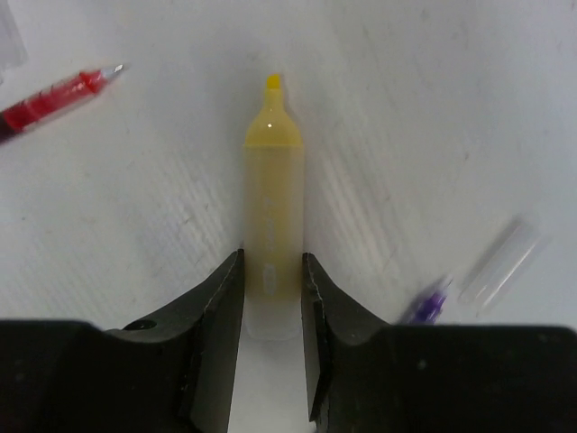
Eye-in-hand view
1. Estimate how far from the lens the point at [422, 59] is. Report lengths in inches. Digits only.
5.3
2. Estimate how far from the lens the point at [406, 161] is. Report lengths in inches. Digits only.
5.6
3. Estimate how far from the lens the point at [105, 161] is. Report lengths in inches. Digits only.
5.6
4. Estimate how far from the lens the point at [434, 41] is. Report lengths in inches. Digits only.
5.2
